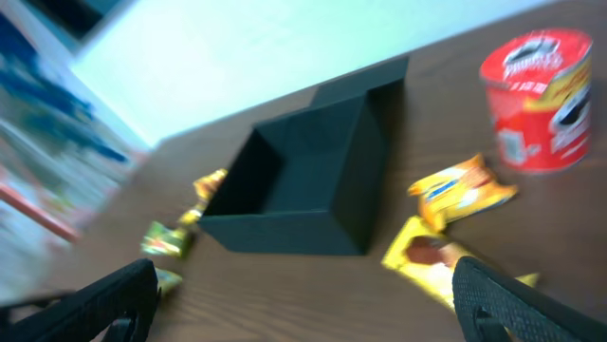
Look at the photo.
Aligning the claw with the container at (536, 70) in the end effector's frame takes 176 millimetres right and 44 millimetres up.
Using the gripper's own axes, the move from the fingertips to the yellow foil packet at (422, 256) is 102 millimetres right, 103 millimetres down and 135 millimetres forward.
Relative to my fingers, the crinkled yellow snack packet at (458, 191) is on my right.
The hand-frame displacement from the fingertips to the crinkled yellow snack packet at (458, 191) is 142 millimetres right, 63 millimetres down and 175 millimetres forward.
